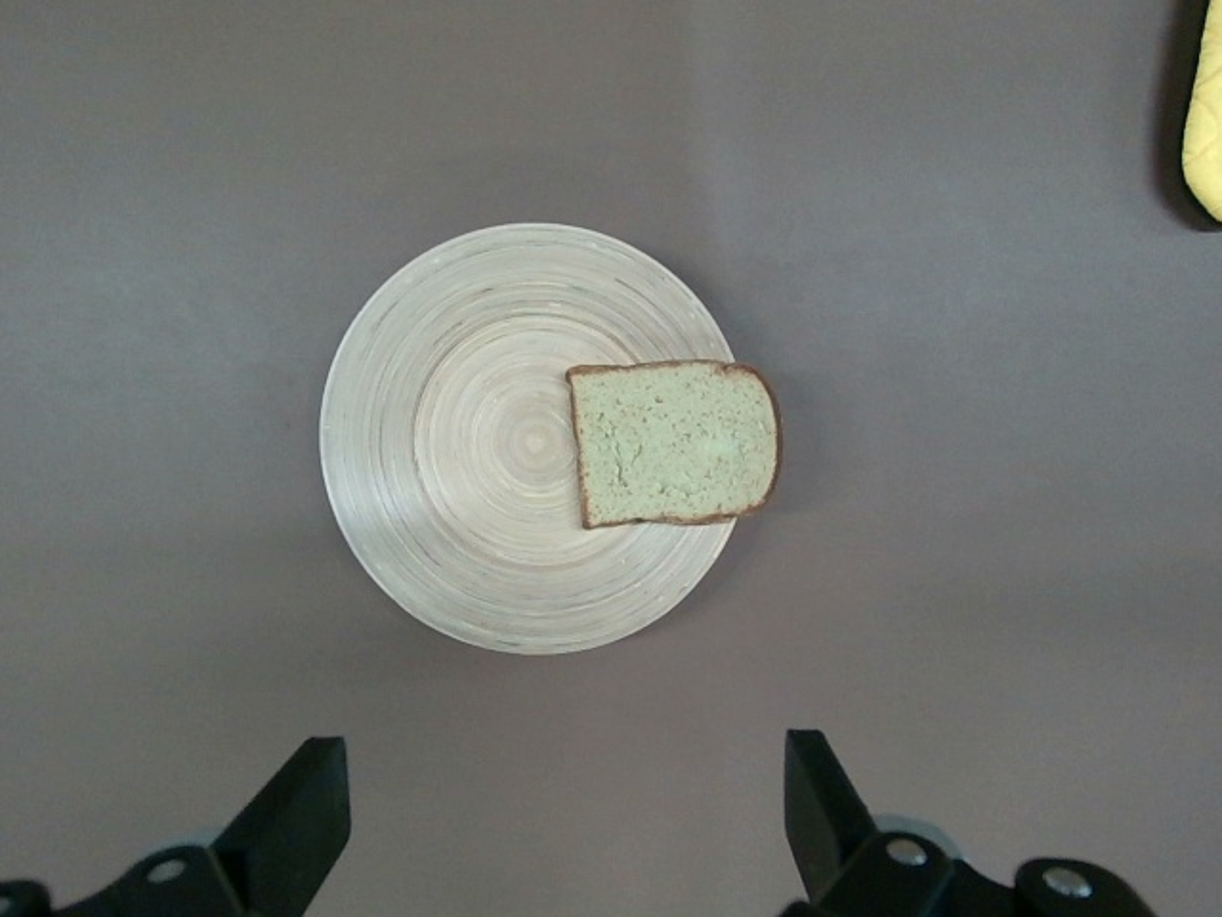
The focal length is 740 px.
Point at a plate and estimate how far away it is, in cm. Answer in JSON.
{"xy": [442, 461], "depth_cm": 54.7}
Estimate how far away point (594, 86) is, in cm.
52.2
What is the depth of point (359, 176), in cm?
53.6
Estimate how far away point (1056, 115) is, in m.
0.512
